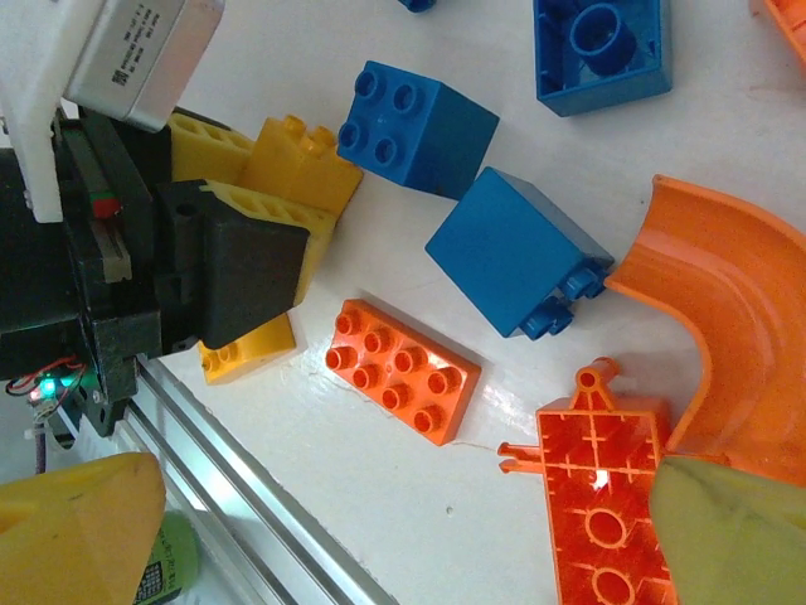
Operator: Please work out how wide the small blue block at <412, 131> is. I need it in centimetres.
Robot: 3.1
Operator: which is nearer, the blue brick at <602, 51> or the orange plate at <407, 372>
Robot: blue brick
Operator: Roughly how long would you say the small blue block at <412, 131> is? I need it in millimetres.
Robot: 48
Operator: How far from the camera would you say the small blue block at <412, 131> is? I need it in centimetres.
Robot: 14.6
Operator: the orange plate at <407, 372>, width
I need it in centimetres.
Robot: 3.0
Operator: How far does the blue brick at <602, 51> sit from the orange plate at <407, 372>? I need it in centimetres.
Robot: 11.7
